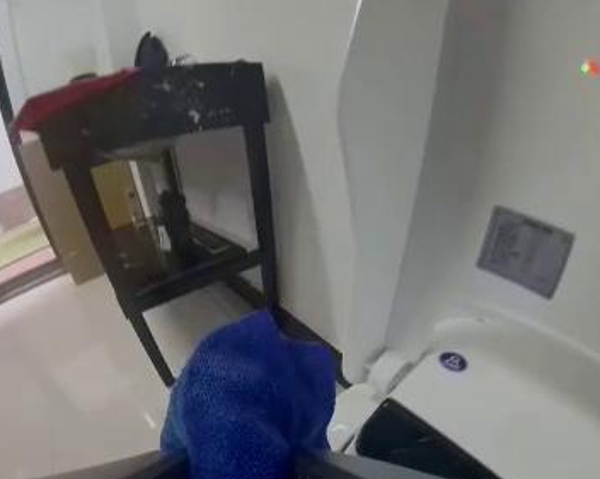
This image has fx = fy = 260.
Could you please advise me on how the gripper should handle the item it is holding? Keep a firm grip on the bunched fabric so that it doesn't slip out while moving.
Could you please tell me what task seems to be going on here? Probably wiping a surface clean
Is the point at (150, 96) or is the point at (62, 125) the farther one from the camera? the point at (150, 96)
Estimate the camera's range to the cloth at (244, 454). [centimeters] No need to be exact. 7 cm
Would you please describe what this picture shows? A gripper holds a blue cloth beside a smooth white fixture with a grey label above it, while a worn black table with a red item on top stands against the wall on a pale, shiny floor.
